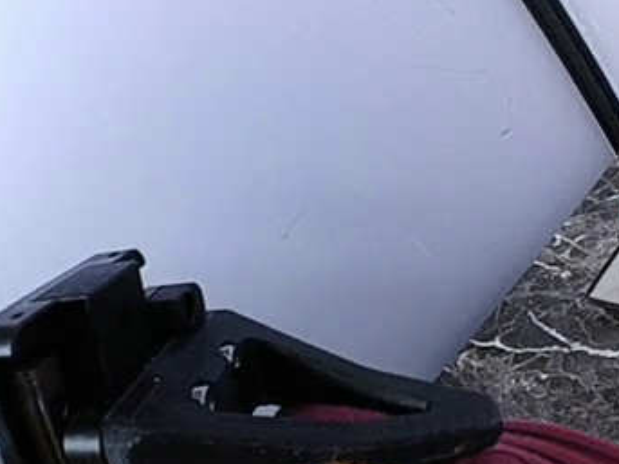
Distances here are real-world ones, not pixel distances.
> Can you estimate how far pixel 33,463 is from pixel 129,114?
485 mm.
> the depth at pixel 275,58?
600 mm.
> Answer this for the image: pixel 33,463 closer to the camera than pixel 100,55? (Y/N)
Y.
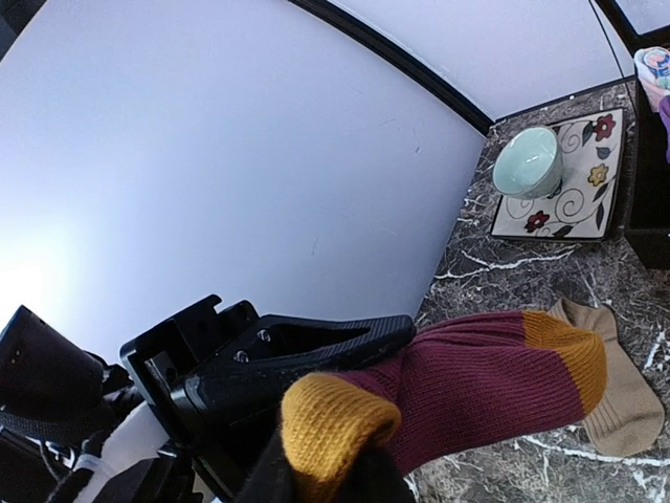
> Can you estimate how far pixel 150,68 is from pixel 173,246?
321 mm.
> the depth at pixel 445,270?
611 mm.
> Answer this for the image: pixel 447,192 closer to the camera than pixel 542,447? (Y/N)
N.
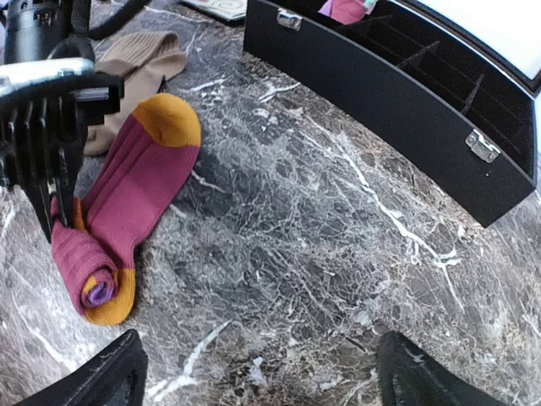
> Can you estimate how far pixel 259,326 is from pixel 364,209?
126 mm.
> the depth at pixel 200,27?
360 mm.
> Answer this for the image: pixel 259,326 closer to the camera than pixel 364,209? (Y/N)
Y.
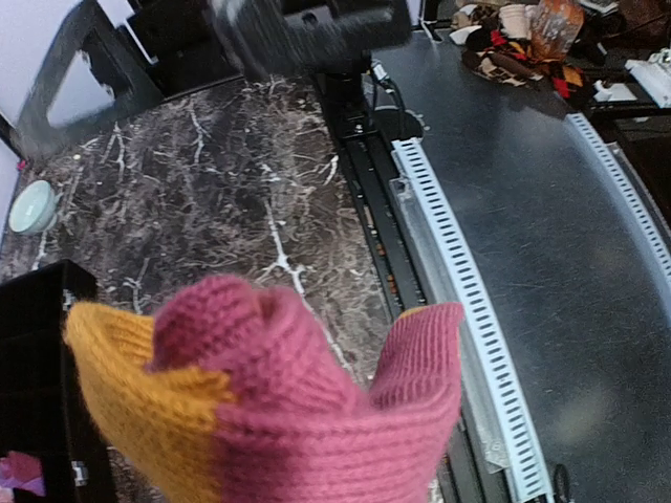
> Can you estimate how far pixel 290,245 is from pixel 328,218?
64 mm.
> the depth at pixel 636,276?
403 mm.
